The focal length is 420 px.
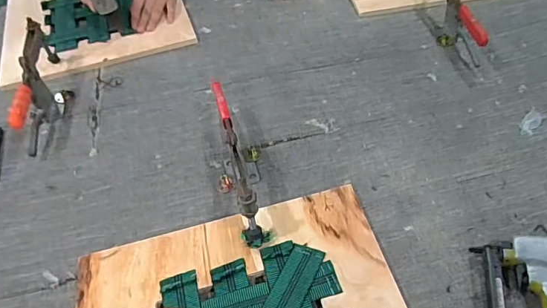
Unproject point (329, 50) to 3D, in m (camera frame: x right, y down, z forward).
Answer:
(0.125, -0.221, 0.896)

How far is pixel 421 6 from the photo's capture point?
3.120ft

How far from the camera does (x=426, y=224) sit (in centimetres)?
59.3

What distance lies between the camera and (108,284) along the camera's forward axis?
0.600 m

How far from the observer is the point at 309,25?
3.151 feet

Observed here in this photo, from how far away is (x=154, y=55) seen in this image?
3.139 ft

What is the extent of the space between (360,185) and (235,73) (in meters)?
0.379

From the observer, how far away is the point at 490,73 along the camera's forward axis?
77.7 cm

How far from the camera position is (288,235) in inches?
23.71

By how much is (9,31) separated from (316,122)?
76.7 cm

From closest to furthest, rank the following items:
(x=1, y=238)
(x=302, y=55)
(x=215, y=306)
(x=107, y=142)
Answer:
(x=215, y=306)
(x=1, y=238)
(x=107, y=142)
(x=302, y=55)

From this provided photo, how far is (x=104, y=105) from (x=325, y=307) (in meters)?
0.592

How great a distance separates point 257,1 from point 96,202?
24.30 inches

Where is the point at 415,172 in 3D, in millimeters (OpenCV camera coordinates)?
(230, 30, 652)

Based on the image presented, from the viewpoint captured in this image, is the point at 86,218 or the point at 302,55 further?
the point at 302,55

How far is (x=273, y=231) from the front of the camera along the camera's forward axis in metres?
0.608

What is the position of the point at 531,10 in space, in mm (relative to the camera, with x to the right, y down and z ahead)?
(586, -327, 889)

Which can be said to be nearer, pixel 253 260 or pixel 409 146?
pixel 253 260

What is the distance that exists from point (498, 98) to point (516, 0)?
366mm

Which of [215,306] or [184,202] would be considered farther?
[184,202]

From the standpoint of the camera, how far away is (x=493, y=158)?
0.647m

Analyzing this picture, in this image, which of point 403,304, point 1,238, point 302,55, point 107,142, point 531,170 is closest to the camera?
point 403,304

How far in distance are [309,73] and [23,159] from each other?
1.757 ft
